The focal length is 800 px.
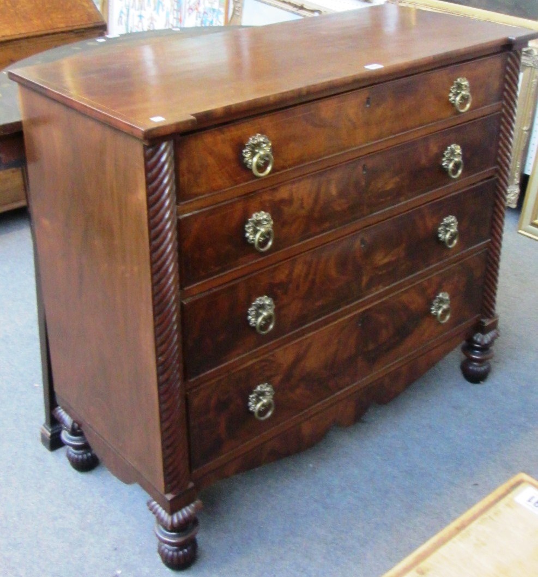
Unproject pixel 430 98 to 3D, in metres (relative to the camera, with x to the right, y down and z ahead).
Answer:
(0.37, -0.44, 1.86)

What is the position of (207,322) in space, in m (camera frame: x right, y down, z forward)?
(-0.12, 0.07, 1.59)

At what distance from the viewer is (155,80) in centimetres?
159

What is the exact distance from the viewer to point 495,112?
6.72 ft

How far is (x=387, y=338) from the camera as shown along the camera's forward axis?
81.0 inches

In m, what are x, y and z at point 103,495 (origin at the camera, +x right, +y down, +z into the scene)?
(-0.41, 0.52, 2.01)

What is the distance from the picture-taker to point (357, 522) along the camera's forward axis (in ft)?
6.31

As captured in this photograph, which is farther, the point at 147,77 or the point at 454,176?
the point at 454,176

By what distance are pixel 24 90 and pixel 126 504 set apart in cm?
101

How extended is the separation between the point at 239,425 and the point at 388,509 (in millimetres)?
476

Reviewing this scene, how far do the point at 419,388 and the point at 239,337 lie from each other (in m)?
0.93

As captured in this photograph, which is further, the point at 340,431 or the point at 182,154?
the point at 340,431

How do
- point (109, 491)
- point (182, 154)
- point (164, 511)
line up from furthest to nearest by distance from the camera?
point (109, 491)
point (164, 511)
point (182, 154)

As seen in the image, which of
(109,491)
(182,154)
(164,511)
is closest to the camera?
(182,154)

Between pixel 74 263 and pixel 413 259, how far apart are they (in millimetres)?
841

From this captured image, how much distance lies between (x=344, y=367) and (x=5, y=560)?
0.90 meters

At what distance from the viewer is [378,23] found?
209 centimetres

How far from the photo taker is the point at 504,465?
2100 millimetres

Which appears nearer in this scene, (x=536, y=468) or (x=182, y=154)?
(x=182, y=154)

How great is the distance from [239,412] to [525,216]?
1.95 m

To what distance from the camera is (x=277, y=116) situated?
5.03ft

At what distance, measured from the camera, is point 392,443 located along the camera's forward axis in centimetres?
219

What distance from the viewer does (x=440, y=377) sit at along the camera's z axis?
2465 millimetres
